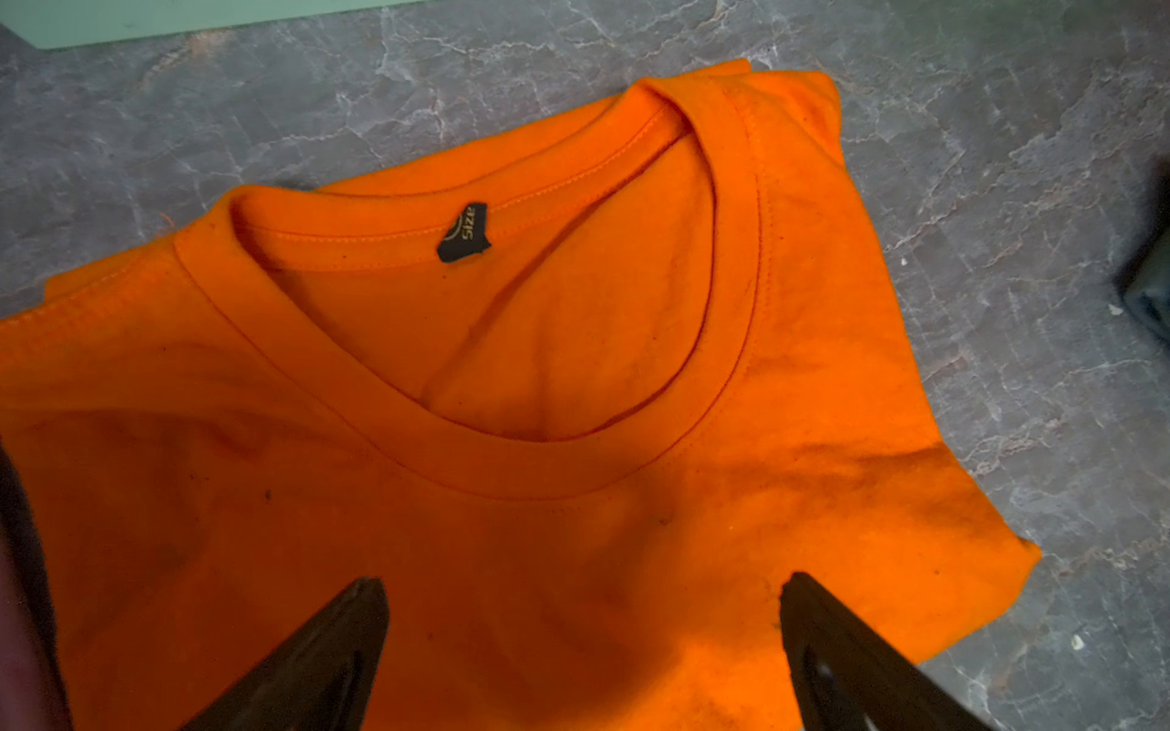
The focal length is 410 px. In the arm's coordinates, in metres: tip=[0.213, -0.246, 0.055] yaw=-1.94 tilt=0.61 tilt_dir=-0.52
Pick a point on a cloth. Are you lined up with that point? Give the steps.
Cloth: pixel (611, 420)
Going straight down, the gripper lands at: (570, 550)
Error right in the image ≈ 0.013 m
Error up in the image ≈ 0.037 m
Image right, in the arm's axes = (cos(yaw), sin(yaw)) = (cos(-1.94), sin(-1.94)) = (-0.361, -0.933)
Image up, in the arm's axes = (-sin(yaw), cos(yaw)) = (0.933, -0.361)
Move = error right × image right + error up × image up = 0.013 × (-0.361, -0.933) + 0.037 × (0.933, -0.361) = (0.030, -0.025) m
Goal = tip + move = (0.213, -0.246) + (0.030, -0.025) = (0.243, -0.271) m
Length of the move = √(0.030² + (-0.025)²) = 0.039 m
Lined up (within 0.02 m)? 0.039 ≥ 0.02, so no
